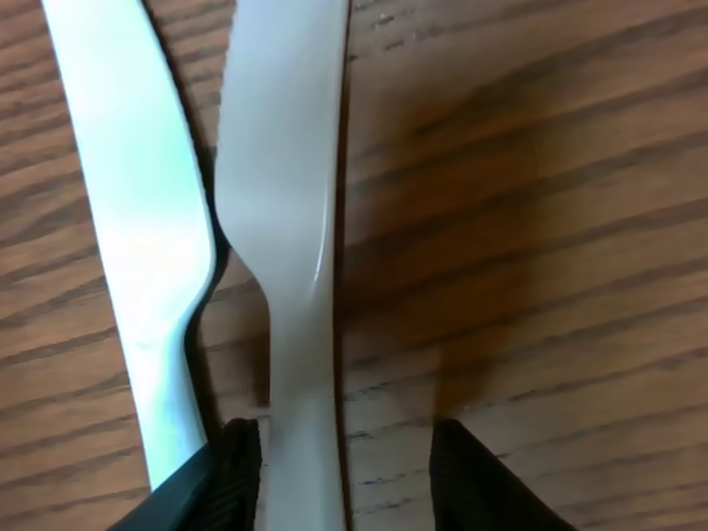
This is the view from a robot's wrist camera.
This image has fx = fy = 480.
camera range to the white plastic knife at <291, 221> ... 8.9 centimeters
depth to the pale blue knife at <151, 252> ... 9.1 centimeters
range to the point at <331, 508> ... 10.7 centimeters
